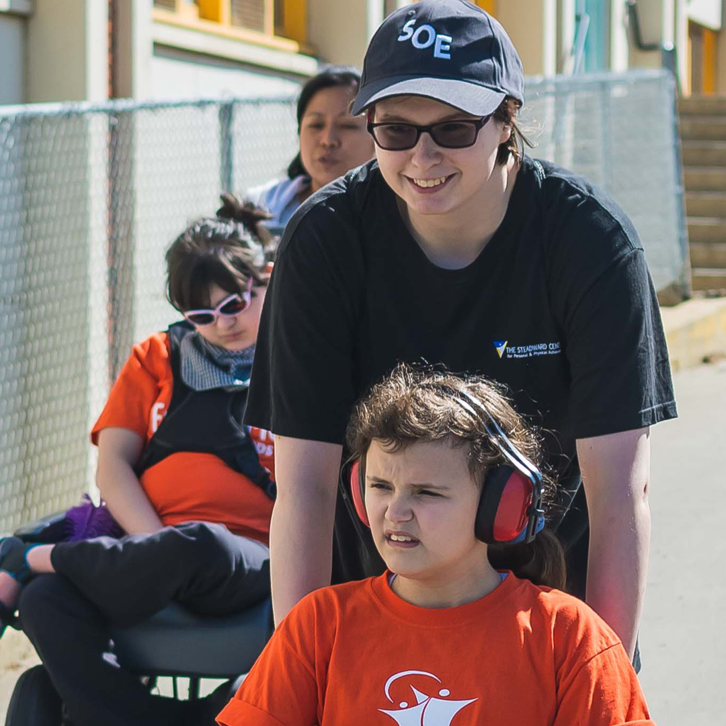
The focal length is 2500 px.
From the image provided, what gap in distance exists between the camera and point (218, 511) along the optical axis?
6715 millimetres

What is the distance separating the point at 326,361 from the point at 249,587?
6.54 ft

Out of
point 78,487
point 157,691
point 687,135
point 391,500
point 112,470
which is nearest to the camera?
point 391,500

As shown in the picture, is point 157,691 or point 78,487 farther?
point 78,487

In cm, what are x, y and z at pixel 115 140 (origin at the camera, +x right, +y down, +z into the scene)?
(-113, -102, 1139)

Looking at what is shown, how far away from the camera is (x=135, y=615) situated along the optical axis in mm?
6121

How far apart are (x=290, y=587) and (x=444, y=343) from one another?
51 cm

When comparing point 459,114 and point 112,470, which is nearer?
point 459,114

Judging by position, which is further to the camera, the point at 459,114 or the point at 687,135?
the point at 687,135

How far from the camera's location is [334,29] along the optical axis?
1780 centimetres

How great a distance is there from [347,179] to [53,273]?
636 cm

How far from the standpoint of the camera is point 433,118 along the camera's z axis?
4.08m

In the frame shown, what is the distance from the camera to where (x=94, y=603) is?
6215 millimetres

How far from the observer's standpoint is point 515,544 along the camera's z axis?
14.0 feet

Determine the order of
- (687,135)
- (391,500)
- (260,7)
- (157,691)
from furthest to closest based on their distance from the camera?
(687,135) > (260,7) > (157,691) > (391,500)

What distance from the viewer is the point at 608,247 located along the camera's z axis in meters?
4.14

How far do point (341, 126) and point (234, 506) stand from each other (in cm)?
203

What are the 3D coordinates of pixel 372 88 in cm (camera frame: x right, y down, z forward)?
(2, -46, 414)

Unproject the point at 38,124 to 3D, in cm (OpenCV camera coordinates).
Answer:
(-137, -101, 1058)

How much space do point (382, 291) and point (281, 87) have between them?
11.7 m

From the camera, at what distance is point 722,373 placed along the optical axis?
60.4 feet

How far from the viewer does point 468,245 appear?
4367mm

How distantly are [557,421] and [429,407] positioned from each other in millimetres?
455
